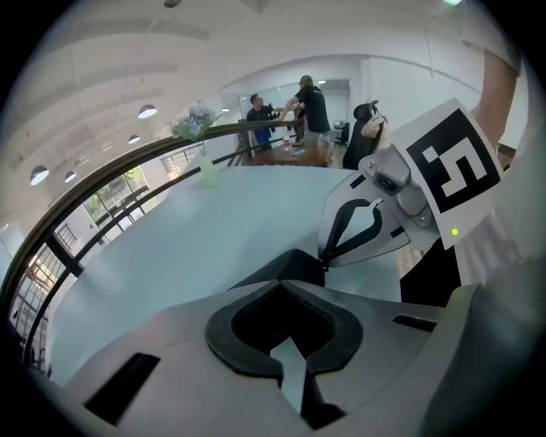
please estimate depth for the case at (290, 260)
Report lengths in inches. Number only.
5.6
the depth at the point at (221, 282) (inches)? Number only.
6.6
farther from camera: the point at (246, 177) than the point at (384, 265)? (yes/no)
yes
